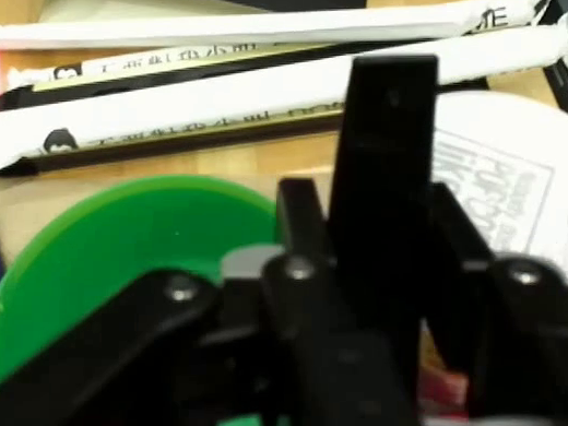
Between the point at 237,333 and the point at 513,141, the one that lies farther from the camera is the point at 513,141.
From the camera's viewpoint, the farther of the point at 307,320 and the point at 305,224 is the point at 305,224.
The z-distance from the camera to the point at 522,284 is one hundred twenty-seven millimetres.
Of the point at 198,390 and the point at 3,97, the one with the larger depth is the point at 3,97.
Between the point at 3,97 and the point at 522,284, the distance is two hundred ninety-five millimetres.
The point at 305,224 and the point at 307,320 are forty millimetres apart.
